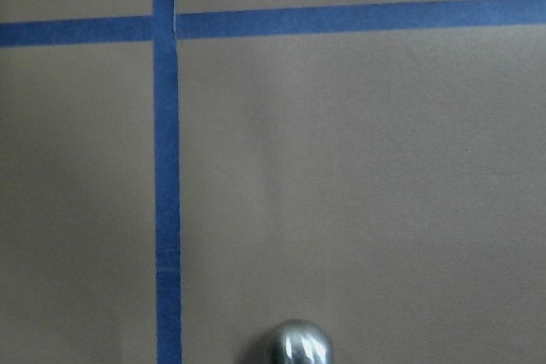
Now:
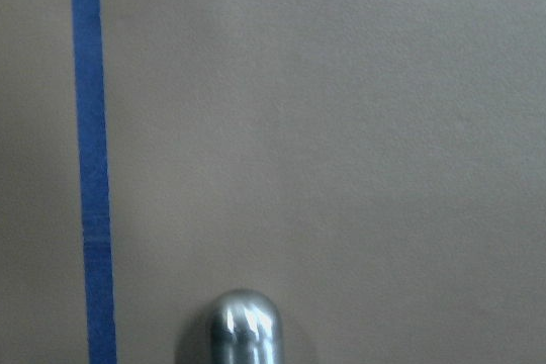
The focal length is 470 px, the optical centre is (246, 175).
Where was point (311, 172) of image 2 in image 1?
[360, 216]
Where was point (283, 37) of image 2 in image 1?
[337, 98]
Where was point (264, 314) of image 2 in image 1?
[319, 343]
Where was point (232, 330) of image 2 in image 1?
[290, 356]
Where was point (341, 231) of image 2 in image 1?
[385, 269]
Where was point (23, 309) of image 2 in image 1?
[101, 330]
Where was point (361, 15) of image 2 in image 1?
[406, 81]
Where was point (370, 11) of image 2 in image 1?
[414, 77]
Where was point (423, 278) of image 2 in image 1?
[459, 315]
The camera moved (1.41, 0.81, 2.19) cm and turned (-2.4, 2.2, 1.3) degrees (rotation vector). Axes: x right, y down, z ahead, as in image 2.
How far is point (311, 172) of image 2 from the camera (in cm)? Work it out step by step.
Same point in image 1: (360, 216)
Lens distortion: small
Without the rotation = (360, 216) rotated by (2.4, -2.2, -1.3) degrees = (341, 194)
Shift in x = 341 - 311 = 30 px
Pixels from centre = 341 - 246 = 95 px
Depth = (focal length · move right - pixels from centre · move ahead) / shift = (470 · 1.41 - 95 · 2.19) / 30 = (662.7 - 208.05) / 30 = 454.65 / 30 = 15.2 cm
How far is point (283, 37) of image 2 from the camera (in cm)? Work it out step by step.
Same point in image 1: (337, 98)
Lens distortion: small
Without the rotation = (337, 98) rotated by (2.4, -2.2, -1.3) degrees = (317, 76)
Shift in y = 76 - 37 = 39 px
Pixels from centre = 76 - 175 = -99 px
Depth = (focal length · move down - pixels from centre · move ahead) / shift = (470 · 0.81 - (-99) · 2.19) / 39 = (380.7 - (-216.81)) / 39 = 597.51 / 39 = 15.3 cm
